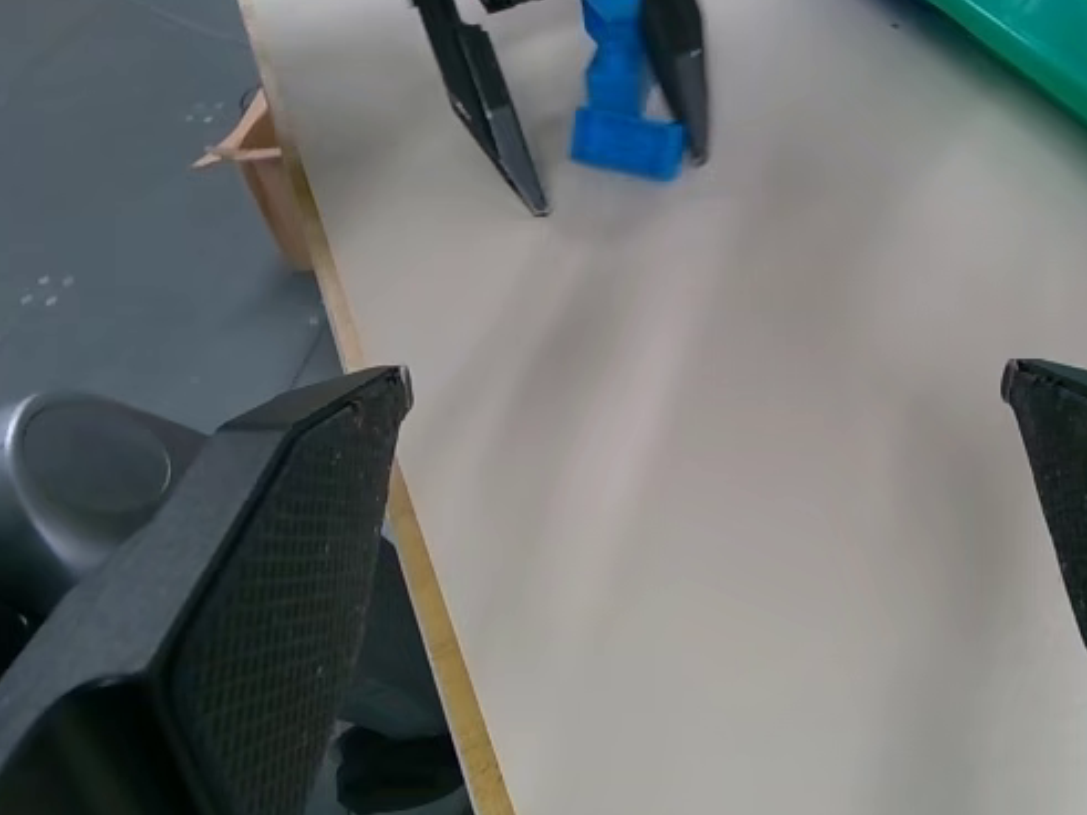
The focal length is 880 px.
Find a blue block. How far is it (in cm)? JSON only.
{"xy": [609, 140], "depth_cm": 24.8}
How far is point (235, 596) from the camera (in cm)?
6.2
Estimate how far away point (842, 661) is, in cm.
15.5
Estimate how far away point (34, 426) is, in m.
0.321
